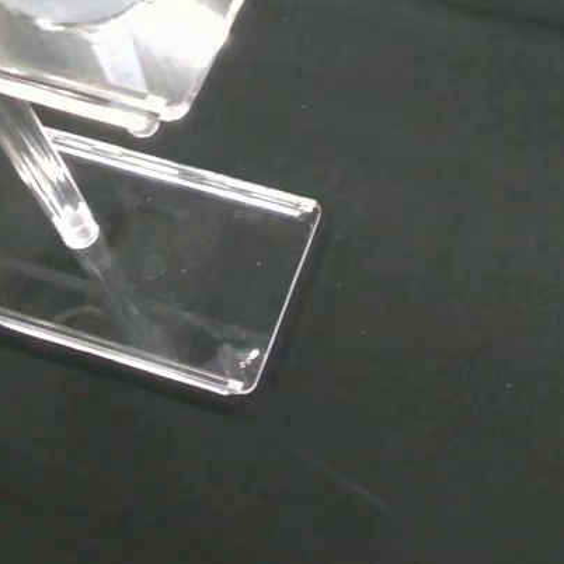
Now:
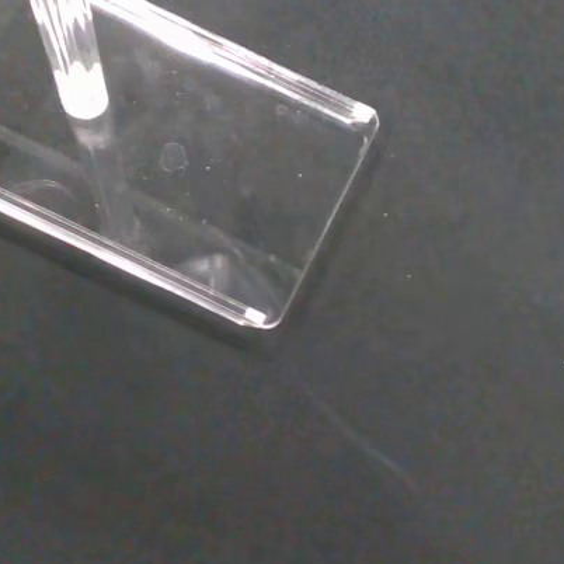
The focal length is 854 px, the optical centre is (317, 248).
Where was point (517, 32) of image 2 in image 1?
[433, 116]
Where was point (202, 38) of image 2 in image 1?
[167, 168]
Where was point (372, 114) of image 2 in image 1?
[315, 204]
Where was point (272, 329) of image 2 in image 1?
[250, 393]
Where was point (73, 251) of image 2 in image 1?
[83, 356]
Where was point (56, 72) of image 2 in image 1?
[53, 218]
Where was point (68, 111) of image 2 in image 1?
[68, 245]
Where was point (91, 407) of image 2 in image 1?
[108, 480]
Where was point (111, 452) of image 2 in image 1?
[128, 515]
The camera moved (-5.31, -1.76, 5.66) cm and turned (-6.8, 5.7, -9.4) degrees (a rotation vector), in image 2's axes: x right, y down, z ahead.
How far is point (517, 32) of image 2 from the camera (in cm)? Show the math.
In image 1: (433, 116)
Lens distortion: small
Without the rotation = (433, 116) rotated by (6.8, -5.7, 9.4) degrees = (378, 26)
Disparity in x = 378 - 517 = -139 px
Pixels from centre = 378 - 317 = 61 px
Depth = (focal length * move right - pixels from centre * move ahead) / disparity = (854 * (-5.31) - 61 * 5.66) / (-139) = (-4534.74 - 345.26) / (-139) = -4880 / (-139) = 35.1 cm
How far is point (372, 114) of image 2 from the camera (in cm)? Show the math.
In image 1: (315, 204)
Lens distortion: small
Without the rotation = (315, 204) rotated by (6.8, -5.7, 9.4) degrees = (245, 94)
Disparity in x = 245 - 372 = -127 px
Pixels from centre = 245 - 317 = -72 px
Depth = (focal length * move right - pixels from centre * move ahead) / disparity = (854 * (-5.31) - (-72) * 5.66) / (-127) = (-4534.74 - (-407.52)) / (-127) = -4127.22 / (-127) = 32.5 cm
